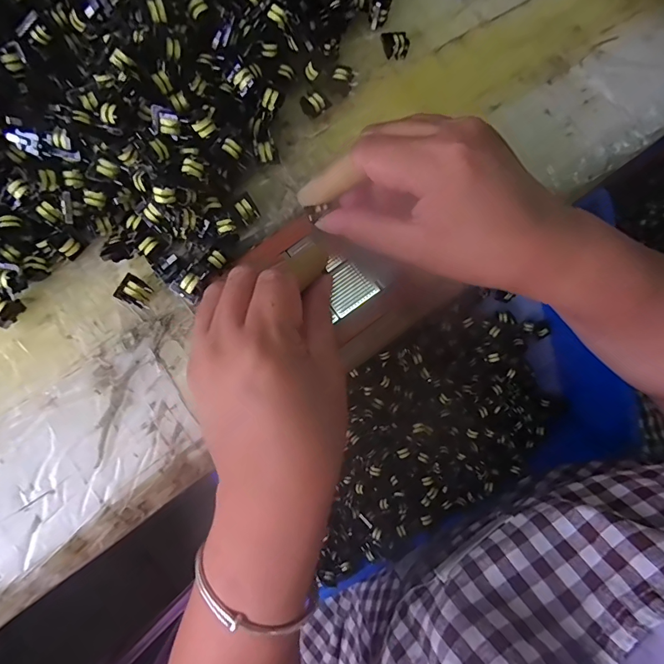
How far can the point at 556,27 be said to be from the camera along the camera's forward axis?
282mm

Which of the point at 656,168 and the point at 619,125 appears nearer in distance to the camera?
the point at 619,125

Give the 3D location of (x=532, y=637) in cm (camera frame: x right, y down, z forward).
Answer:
(9.1, 13.9, 19.0)

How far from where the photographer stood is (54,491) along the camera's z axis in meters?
0.21

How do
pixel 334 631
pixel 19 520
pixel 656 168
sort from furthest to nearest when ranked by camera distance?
pixel 656 168
pixel 334 631
pixel 19 520

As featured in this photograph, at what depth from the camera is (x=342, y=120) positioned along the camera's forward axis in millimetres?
254

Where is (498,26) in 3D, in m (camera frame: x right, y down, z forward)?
(0.111, -0.204, 0.280)

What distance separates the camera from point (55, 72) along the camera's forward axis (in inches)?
8.89

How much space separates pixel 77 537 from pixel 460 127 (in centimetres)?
27.4

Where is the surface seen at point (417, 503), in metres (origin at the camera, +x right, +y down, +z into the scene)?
(0.077, 0.153, 0.374)

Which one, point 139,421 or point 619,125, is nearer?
point 139,421

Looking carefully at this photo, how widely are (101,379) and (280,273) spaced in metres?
0.12

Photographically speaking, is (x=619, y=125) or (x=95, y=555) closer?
(x=95, y=555)

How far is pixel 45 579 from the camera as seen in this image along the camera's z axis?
0.22 metres

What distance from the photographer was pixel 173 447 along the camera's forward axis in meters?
0.22

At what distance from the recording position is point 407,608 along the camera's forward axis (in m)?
0.24

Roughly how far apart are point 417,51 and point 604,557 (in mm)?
307

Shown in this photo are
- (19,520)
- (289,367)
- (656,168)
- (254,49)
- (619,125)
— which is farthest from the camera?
(656,168)

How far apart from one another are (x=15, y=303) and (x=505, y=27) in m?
0.35

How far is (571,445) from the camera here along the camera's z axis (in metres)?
0.42

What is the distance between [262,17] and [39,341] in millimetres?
216

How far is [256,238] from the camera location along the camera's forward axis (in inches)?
9.43

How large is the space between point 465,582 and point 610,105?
30.7 cm
